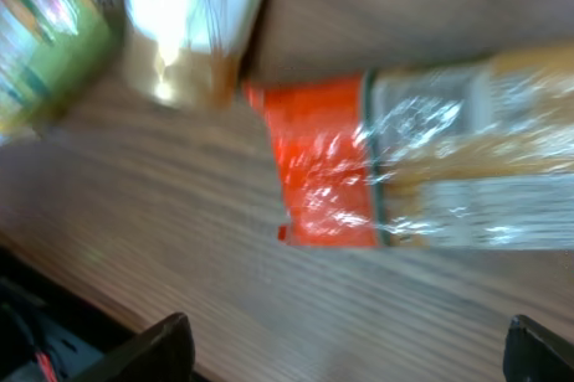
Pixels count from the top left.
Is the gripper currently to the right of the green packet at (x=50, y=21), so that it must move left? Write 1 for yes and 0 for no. 1
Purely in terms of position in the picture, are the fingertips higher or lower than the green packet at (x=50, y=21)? lower
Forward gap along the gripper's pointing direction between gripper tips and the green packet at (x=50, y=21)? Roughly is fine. 5 inches
